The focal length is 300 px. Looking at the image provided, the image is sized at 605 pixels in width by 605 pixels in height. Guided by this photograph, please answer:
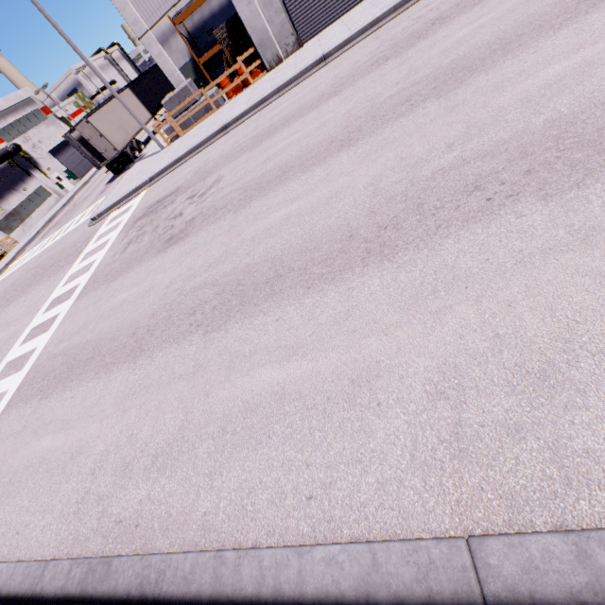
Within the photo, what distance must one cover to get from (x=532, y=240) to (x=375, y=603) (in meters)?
3.46

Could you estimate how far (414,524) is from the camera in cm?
227

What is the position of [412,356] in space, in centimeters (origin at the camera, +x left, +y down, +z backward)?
(-111, 55, -305)

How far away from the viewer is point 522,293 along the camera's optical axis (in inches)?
113

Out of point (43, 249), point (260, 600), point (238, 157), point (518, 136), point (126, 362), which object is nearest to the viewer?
point (260, 600)

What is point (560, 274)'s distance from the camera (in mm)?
2799

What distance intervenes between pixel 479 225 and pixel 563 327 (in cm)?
154

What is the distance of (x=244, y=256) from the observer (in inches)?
238

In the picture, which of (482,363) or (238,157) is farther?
(238,157)

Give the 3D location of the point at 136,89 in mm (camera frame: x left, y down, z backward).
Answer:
(14645, -18817, -26703)

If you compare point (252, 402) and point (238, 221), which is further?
point (238, 221)

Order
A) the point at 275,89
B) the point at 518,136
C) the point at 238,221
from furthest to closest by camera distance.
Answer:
the point at 275,89
the point at 238,221
the point at 518,136

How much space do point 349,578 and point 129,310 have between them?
279 inches

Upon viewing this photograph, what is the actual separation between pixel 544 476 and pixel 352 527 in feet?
4.79

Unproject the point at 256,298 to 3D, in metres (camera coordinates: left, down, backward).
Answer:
(0.76, -0.07, -5.00)

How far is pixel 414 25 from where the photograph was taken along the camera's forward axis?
363 inches

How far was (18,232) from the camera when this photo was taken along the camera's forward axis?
34.1 meters

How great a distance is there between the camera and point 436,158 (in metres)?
4.77

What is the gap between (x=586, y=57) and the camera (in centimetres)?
438

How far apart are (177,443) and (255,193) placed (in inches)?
235

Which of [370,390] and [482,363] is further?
[370,390]

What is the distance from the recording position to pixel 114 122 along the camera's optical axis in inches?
914

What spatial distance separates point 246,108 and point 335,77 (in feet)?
15.7
